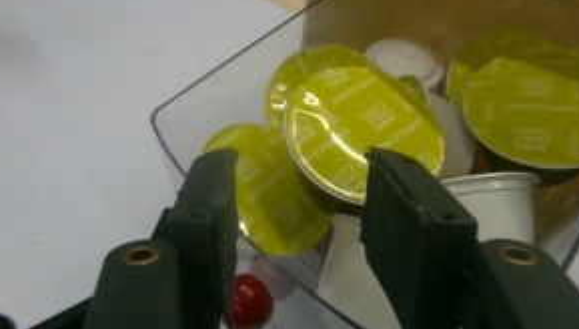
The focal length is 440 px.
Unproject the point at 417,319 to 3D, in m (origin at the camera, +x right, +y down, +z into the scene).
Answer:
(0.022, 0.027, 0.079)

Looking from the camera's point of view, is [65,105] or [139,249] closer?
[139,249]

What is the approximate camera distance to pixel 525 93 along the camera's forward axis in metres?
0.158

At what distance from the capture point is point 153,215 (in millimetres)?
288

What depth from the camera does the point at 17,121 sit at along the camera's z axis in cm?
32.5

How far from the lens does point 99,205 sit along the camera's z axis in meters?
0.287

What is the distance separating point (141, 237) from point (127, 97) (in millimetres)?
146

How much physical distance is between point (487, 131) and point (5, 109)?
0.347m

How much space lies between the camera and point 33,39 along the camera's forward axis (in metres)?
0.400

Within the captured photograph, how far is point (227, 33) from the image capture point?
460mm

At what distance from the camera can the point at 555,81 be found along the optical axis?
15.7cm

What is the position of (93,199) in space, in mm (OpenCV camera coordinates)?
(-134, 24, 289)

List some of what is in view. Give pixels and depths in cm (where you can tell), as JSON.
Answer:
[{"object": "small red knob", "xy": [251, 301], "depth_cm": 11.1}, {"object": "clear plastic drawer", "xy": [183, 127]}, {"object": "yellow-lidded coffee capsule", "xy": [359, 131], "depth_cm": 13.2}]

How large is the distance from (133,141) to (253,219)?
0.221 meters

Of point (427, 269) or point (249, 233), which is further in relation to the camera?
point (249, 233)

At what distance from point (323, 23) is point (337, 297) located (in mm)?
120

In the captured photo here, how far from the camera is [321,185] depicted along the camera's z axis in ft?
0.378

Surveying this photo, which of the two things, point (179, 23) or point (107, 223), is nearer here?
point (107, 223)
